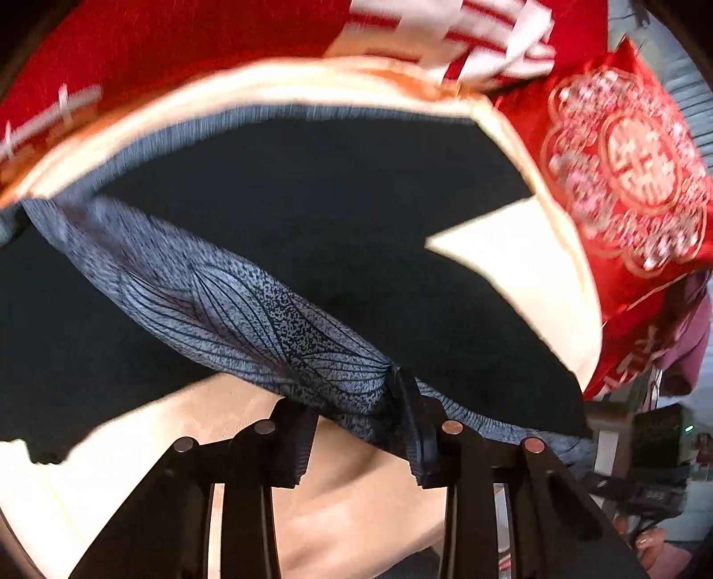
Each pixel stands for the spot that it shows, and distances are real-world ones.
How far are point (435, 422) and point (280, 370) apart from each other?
2.88 inches

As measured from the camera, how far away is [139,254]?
0.362 feet

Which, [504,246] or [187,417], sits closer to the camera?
[187,417]

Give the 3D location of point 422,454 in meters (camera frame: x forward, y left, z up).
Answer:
(0.070, -0.018, -0.044)

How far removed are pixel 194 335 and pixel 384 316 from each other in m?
0.11

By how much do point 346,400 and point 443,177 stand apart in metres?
0.21

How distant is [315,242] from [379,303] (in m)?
0.05

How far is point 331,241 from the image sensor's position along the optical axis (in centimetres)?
17.0

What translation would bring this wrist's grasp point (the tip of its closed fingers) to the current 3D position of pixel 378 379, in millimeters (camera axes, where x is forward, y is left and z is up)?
(-4, -9, -1)

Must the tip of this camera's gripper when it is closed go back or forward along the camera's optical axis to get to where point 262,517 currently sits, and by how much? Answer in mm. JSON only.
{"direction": "back", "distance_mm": 88}

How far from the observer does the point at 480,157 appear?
25.8 cm

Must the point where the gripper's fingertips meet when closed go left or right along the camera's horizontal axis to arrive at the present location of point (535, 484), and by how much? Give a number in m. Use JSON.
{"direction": "right", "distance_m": 0.045}

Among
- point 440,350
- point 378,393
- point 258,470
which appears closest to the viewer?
point 258,470

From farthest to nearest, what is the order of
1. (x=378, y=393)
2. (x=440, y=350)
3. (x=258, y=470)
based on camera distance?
1. (x=440, y=350)
2. (x=378, y=393)
3. (x=258, y=470)

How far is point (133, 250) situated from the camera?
0.358 feet

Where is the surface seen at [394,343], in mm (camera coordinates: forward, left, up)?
(164, -21, -24)

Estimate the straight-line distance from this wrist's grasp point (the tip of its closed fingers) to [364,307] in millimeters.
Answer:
47

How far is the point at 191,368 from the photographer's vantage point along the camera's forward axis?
0.14 meters

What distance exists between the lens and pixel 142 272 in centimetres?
11.0

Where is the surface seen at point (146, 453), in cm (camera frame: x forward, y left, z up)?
(11.8, 13.7, -9.7)

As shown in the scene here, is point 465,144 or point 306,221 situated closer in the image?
point 306,221

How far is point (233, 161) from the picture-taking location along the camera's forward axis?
0.532 feet

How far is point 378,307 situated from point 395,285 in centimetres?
2.0

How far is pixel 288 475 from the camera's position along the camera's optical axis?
63mm

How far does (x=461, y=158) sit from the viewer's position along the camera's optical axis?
0.24 metres

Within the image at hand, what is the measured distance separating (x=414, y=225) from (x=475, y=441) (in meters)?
0.16

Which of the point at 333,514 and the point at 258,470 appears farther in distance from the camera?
the point at 333,514
